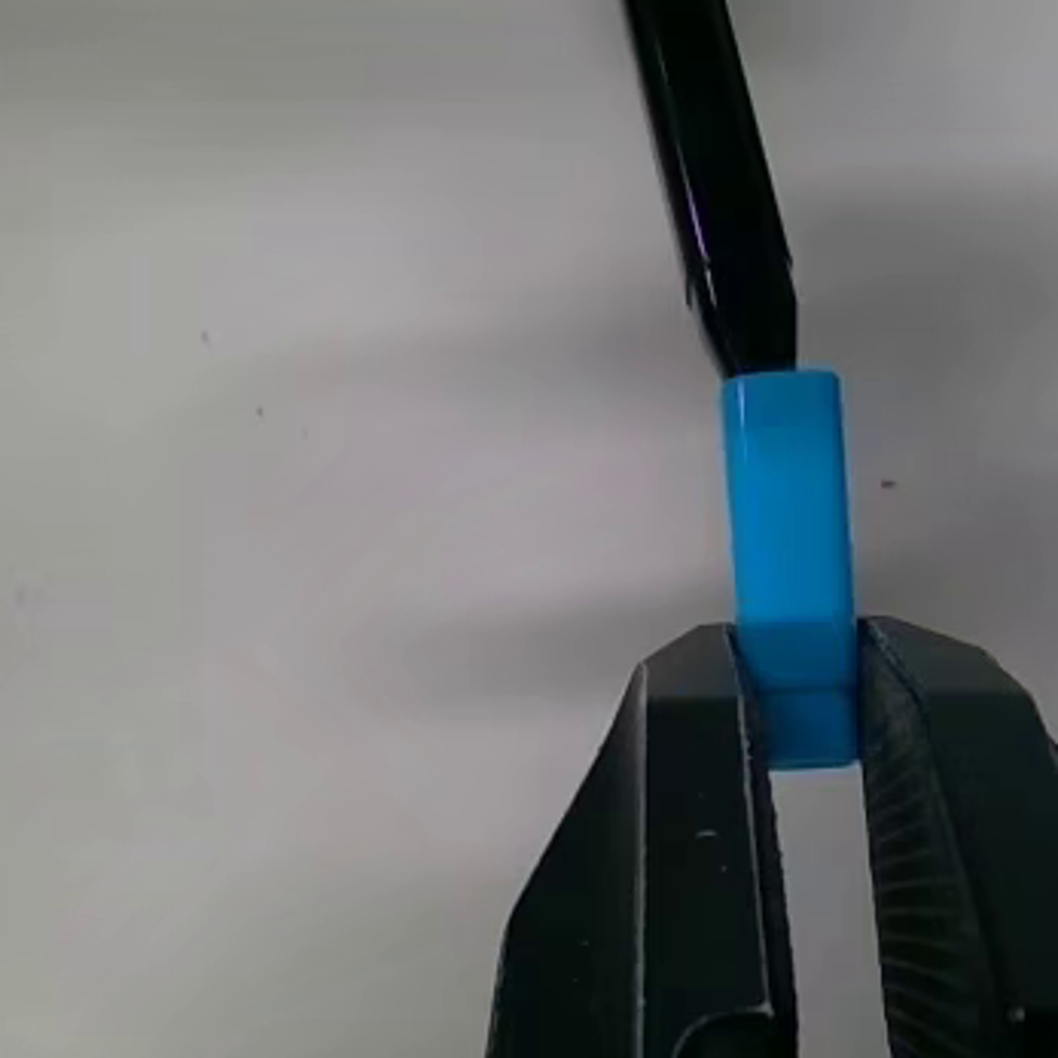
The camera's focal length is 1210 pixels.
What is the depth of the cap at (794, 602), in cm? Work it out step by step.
Physical span ≈ 3.3 cm
Edges: (779, 373), (806, 766)
Apparent span = sqrt((806 - 779)^2 + (766 - 373)^2) = 394 px
Distance = focal length * physical span / apparent span = 1210 * 3.3 / 394 = 10.1 cm
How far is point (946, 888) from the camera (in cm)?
6.9
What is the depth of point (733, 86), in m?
0.121
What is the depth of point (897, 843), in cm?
8.2
